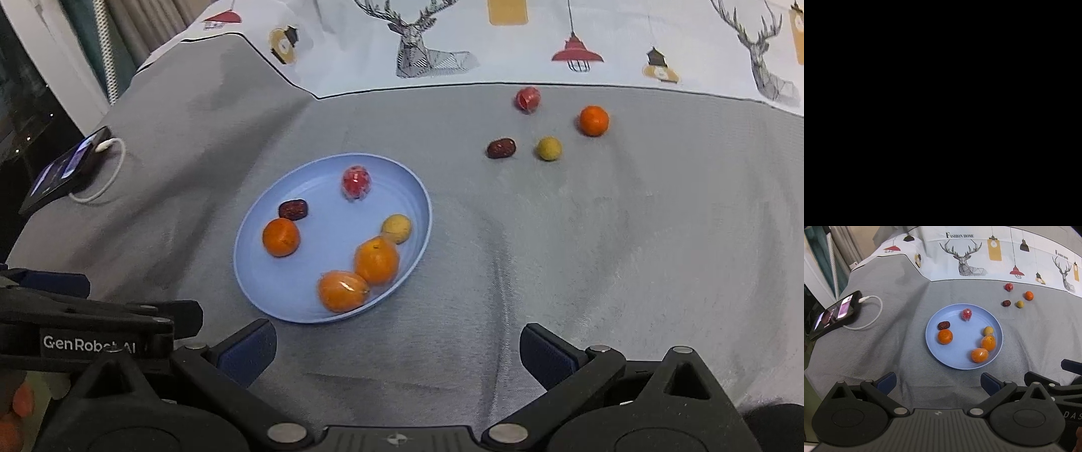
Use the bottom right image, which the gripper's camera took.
width of the orange at (945, 336) in scene (mm) ... 38
true distance the orange at (945, 336) to the grey cloth at (891, 361) (mm) ... 141
